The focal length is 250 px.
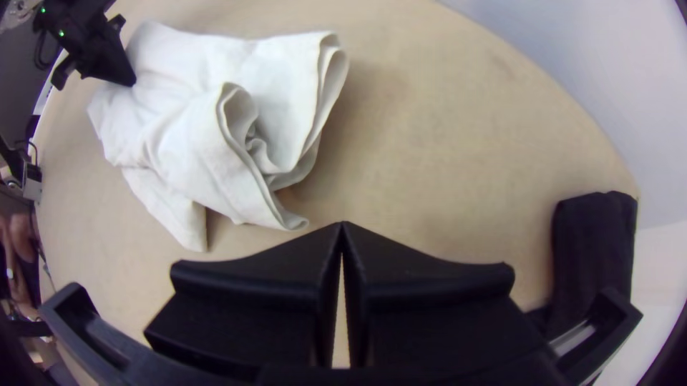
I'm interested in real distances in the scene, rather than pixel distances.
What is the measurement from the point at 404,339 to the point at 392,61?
8.16 inches

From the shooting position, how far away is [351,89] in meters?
0.193

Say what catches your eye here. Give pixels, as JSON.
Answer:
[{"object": "shirt", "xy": [207, 121]}]

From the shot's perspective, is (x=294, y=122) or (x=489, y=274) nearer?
(x=489, y=274)

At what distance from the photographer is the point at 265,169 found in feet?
0.430

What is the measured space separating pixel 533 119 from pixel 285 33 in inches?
9.99

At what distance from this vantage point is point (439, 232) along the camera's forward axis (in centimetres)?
16.1

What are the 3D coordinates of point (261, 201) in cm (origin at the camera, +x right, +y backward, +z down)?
(-4.6, -13.2, 2.1)

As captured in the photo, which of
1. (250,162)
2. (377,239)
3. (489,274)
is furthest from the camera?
(250,162)

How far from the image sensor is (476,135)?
0.581 ft

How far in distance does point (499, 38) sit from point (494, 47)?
0.068 ft

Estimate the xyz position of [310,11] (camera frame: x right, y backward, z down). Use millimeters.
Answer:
(-35, -221, -160)

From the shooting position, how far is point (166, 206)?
154 millimetres

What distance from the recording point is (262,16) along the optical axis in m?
0.225

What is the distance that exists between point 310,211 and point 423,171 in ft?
0.282

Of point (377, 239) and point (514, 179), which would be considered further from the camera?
point (514, 179)

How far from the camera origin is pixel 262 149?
13.1 centimetres

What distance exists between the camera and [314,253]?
0.064 meters
